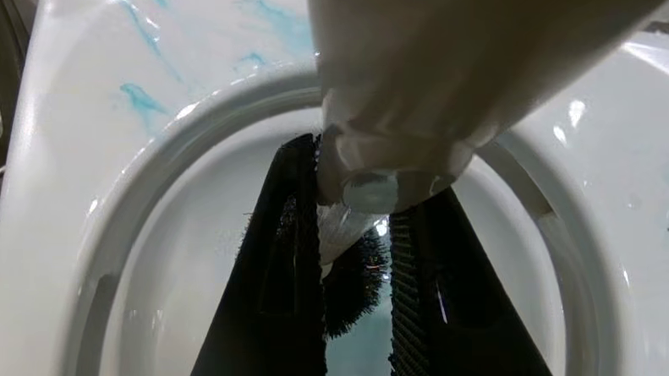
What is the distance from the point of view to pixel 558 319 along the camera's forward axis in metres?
0.349

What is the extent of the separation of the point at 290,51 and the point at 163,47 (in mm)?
68

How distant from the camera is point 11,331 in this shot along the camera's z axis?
0.264 metres

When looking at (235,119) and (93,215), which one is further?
(235,119)

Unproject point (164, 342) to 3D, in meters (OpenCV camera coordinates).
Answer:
(-0.118, 0.107, 0.373)

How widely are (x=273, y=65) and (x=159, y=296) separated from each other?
0.180 metres

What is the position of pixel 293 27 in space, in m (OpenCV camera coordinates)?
(-0.022, -0.087, 0.296)

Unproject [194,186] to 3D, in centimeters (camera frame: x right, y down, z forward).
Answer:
(-9.1, -0.1, 35.1)

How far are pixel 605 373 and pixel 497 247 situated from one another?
10.4cm

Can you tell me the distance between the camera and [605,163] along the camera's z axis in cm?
30.2

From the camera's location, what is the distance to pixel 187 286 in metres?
0.385

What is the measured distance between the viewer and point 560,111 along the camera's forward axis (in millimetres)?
303

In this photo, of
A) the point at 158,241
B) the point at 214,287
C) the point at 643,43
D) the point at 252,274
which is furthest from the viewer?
the point at 214,287

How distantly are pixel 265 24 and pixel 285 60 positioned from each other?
0.023m

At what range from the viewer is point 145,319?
353mm

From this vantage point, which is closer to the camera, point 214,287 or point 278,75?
point 278,75

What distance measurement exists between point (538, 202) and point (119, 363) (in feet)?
0.905

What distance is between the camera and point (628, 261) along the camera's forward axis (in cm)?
29.7

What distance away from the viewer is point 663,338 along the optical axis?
11.50 inches

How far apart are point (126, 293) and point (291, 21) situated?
19.1 centimetres

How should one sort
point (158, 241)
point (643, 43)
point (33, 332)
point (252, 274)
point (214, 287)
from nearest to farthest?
point (252, 274) → point (33, 332) → point (643, 43) → point (158, 241) → point (214, 287)

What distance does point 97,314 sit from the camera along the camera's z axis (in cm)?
30.1
